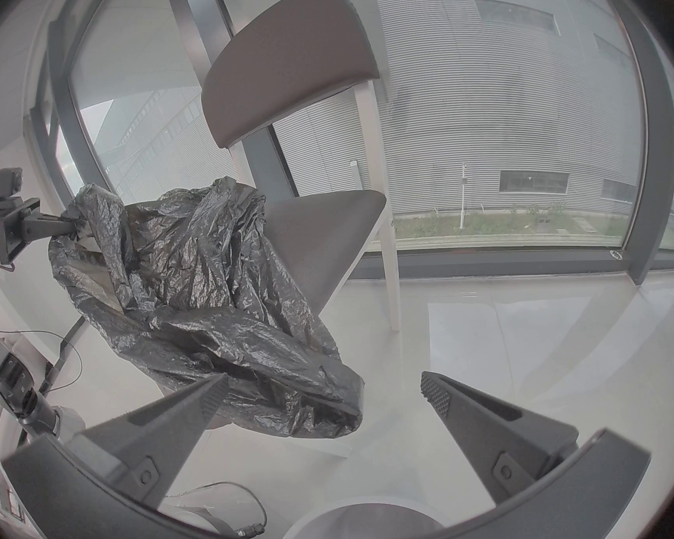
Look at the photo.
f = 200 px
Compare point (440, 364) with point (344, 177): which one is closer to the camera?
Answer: point (440, 364)
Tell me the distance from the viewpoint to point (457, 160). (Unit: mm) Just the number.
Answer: 506
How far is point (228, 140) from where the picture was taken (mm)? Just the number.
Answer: 365
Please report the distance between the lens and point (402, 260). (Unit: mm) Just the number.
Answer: 717
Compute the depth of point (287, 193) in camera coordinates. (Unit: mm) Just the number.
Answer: 678
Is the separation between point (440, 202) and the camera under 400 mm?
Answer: no
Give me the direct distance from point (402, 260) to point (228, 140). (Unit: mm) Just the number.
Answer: 640
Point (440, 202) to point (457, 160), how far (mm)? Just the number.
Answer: 141
